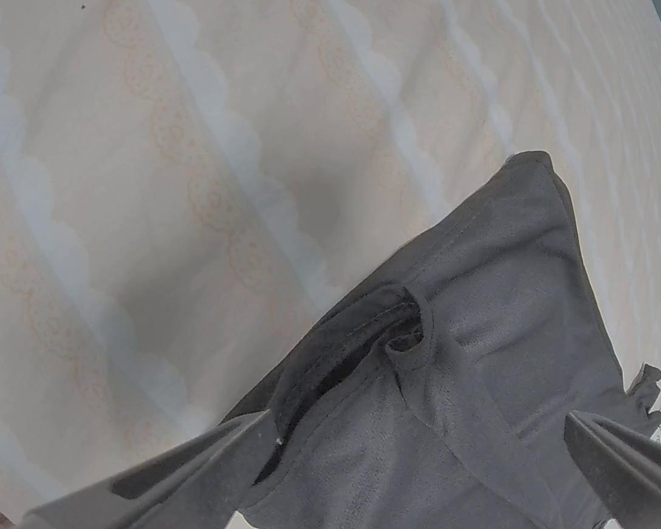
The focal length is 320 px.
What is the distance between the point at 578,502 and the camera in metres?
0.240

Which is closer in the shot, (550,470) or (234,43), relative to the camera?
(234,43)

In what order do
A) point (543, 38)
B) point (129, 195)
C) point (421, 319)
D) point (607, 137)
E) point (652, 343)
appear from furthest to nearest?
1. point (652, 343)
2. point (607, 137)
3. point (543, 38)
4. point (421, 319)
5. point (129, 195)

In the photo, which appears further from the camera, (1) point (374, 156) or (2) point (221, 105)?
(1) point (374, 156)

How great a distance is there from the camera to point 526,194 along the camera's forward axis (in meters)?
0.164

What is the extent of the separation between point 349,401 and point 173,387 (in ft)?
0.241

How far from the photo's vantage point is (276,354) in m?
0.134

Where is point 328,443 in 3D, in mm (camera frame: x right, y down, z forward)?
(-4, 81, 134)

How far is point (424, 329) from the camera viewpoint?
0.133 metres

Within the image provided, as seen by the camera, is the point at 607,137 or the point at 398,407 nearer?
the point at 398,407

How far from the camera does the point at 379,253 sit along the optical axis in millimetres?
149

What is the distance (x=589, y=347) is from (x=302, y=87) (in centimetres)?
29.9

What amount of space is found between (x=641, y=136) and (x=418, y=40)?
16.14 inches

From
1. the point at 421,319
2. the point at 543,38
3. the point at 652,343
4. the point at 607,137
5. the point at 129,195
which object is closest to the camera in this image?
the point at 129,195

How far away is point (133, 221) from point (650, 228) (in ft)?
1.816

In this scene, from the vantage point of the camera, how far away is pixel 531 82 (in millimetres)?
189

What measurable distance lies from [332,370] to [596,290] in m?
0.267

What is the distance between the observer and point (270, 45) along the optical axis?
4.95 inches

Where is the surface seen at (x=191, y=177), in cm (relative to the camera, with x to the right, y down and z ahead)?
(-5.4, -3.2, 11.9)

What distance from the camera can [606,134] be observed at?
0.237 metres

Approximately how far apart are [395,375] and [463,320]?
0.049 metres

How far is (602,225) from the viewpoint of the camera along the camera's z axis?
233mm

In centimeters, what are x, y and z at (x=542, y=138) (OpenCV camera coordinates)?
(15.6, -9.9, 19.3)
